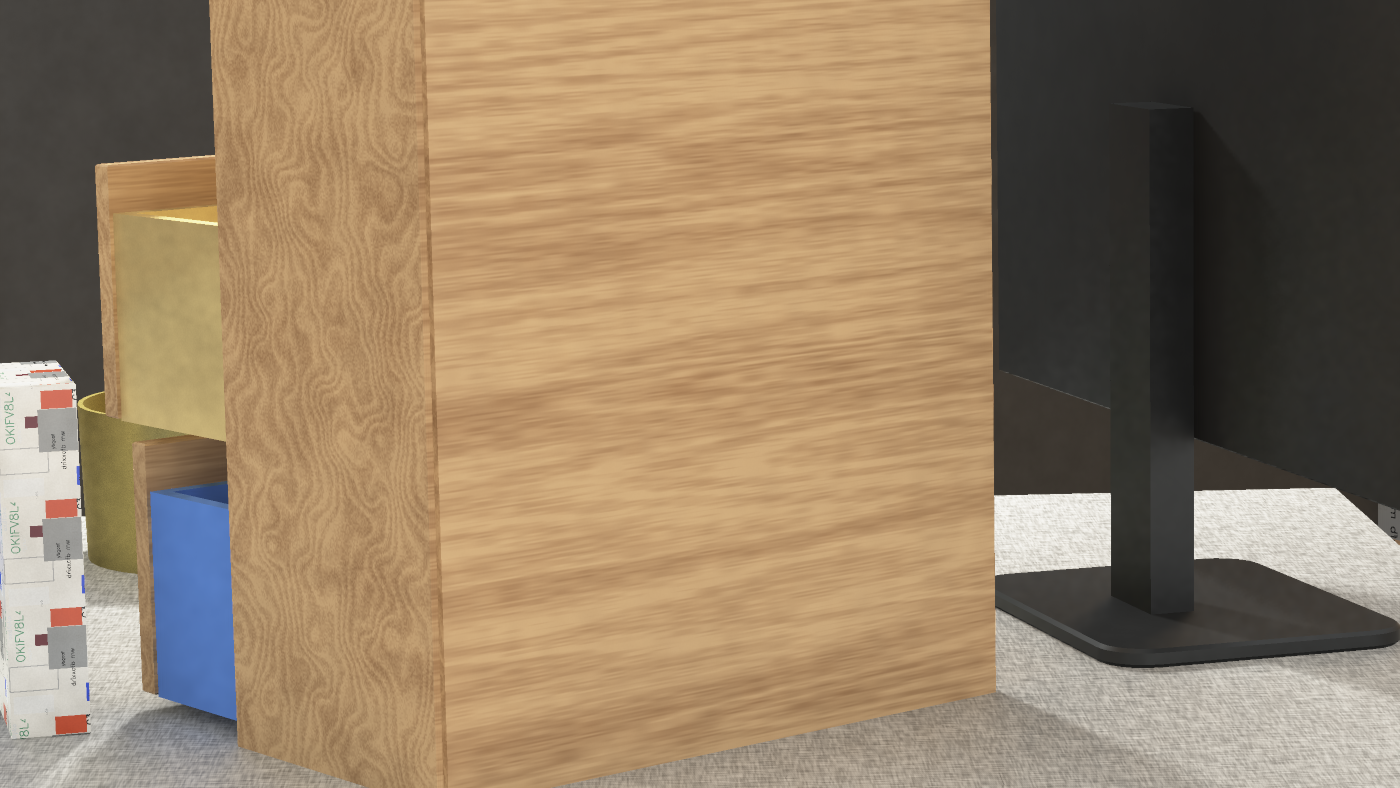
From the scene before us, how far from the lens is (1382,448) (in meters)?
1.78

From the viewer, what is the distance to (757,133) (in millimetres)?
1732

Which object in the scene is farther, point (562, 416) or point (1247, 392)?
point (1247, 392)

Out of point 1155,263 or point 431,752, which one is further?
point 1155,263

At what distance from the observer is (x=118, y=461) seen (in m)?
2.22

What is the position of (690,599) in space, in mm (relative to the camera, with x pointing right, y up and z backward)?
(-4, -95, -1734)

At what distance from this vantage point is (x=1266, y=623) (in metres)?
1.97

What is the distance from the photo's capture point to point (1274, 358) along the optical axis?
1892 mm

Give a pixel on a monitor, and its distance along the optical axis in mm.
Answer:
(1203, 292), 1972 mm

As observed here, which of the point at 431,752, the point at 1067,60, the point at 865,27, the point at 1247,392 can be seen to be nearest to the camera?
the point at 431,752

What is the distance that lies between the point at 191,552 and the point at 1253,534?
0.74 meters

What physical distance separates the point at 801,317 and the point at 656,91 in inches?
5.49

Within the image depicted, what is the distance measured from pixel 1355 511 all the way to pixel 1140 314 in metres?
0.42

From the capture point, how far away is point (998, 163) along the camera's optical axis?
2253mm

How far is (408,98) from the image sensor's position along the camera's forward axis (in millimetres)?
1617

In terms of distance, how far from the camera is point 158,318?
5.984 feet

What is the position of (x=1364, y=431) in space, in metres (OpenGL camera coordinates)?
(0.320, -0.018, -1.799)

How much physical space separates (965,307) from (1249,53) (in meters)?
0.21
